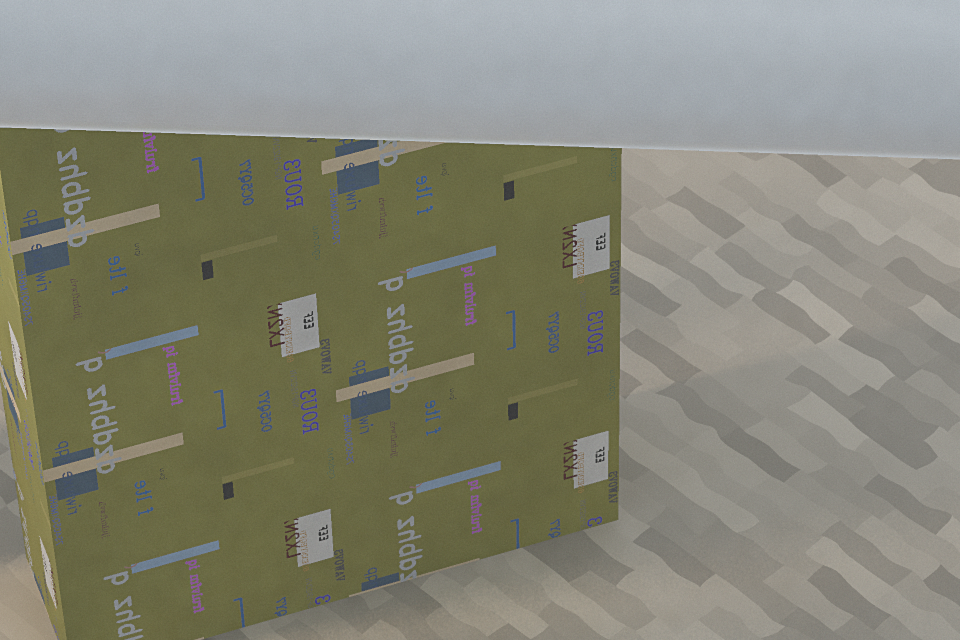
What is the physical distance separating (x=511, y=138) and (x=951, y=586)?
37.8 centimetres

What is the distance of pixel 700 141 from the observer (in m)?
1.062

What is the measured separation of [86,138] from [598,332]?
0.727 ft

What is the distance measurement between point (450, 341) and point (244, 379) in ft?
0.238

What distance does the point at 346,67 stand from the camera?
1034 millimetres

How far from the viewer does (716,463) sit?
141.7cm

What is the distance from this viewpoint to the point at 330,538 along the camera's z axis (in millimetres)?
1349

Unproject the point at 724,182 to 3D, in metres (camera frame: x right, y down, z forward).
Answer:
(0.096, -0.054, 1.526)

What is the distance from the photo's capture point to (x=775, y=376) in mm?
1449

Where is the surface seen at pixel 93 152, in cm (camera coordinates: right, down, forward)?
(-11.9, -5.1, 119.2)

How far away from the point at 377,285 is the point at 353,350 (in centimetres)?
2.8

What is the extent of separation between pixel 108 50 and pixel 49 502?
29.7 centimetres

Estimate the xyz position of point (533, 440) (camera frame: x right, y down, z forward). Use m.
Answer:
(0.019, 0.042, 1.352)

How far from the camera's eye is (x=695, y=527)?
1.395 m

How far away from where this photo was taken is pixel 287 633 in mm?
1363

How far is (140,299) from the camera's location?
48.84 inches

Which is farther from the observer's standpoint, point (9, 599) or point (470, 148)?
point (9, 599)

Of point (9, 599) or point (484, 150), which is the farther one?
point (9, 599)

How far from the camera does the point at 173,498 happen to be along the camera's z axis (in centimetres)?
130.7

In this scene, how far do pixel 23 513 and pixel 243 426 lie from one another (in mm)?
109
